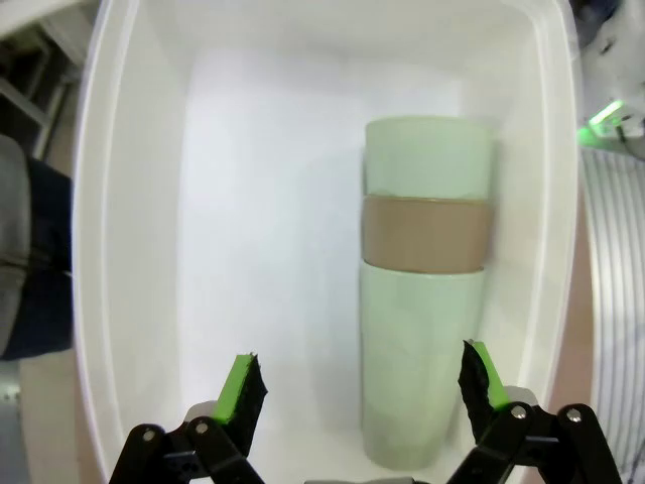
the surface at (49, 364) depth estimate	4.1 feet
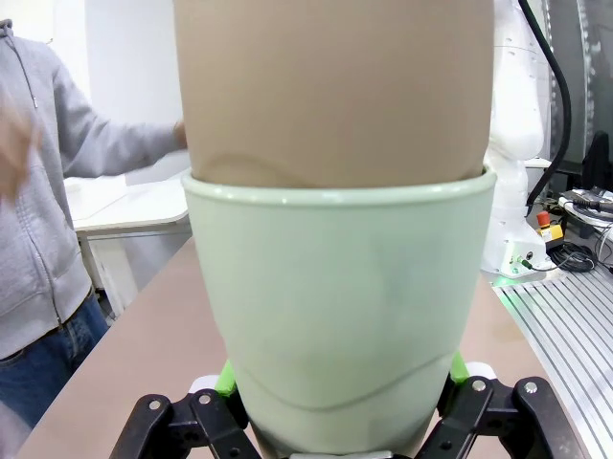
the surface at (156, 51) depth estimate	7.4 feet
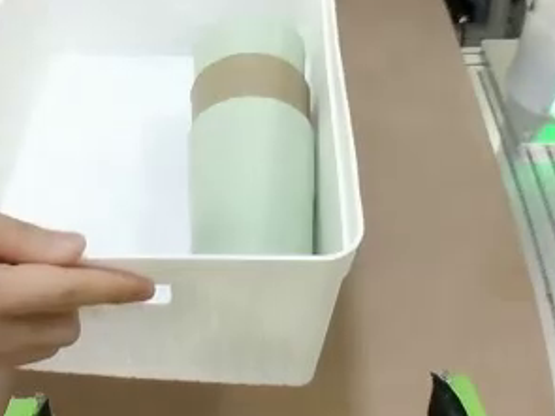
the surface at (365, 290) depth estimate	1.9 feet
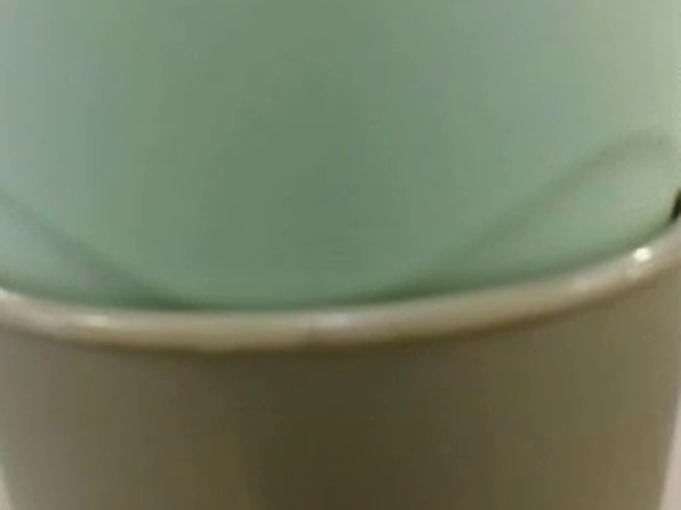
the surface at (482, 265) depth estimate	0.2 feet
